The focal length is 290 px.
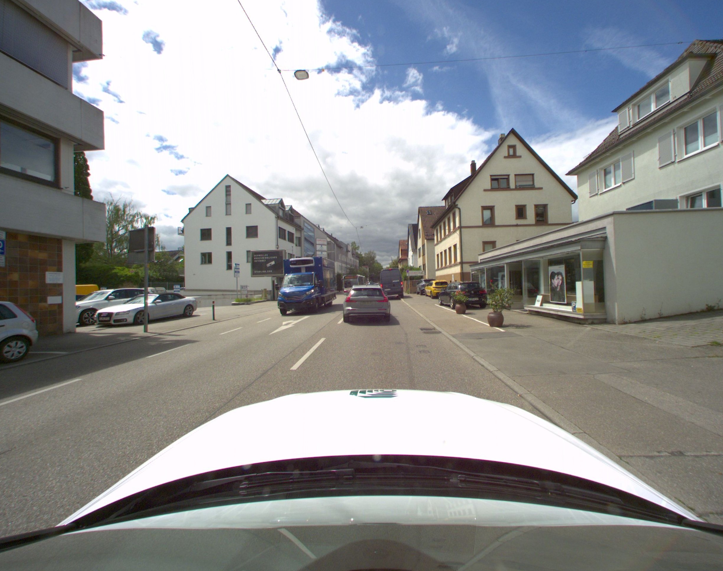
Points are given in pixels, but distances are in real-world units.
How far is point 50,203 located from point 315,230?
129 feet

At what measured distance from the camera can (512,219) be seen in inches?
897

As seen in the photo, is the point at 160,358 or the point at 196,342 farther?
the point at 196,342

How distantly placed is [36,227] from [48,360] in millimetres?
5339

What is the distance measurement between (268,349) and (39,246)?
31.7ft

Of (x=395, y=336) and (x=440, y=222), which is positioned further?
(x=440, y=222)

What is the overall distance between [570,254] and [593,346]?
514cm

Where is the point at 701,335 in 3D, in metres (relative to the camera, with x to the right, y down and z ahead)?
(7.02, 1.02, 5.73)

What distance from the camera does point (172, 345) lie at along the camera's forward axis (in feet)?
26.5

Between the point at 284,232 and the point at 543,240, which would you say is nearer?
the point at 543,240

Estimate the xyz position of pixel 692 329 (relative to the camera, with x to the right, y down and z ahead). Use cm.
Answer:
(737, 97, 619)

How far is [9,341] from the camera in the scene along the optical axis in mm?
6623

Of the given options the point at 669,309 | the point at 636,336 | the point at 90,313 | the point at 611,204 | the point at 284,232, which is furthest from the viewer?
the point at 284,232

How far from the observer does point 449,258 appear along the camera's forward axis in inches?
1051

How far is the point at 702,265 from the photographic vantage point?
300 inches

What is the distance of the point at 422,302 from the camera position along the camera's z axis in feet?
69.4

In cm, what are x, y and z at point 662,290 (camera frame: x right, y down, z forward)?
(831, 13, 769)

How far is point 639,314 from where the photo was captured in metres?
7.74

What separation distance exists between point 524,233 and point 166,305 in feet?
81.3

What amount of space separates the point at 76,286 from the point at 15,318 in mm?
5302

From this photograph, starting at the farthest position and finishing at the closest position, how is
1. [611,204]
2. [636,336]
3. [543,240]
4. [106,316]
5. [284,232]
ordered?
1. [284,232]
2. [611,204]
3. [106,316]
4. [543,240]
5. [636,336]

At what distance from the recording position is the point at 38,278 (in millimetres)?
10037

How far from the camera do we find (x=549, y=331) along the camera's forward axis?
25.3ft
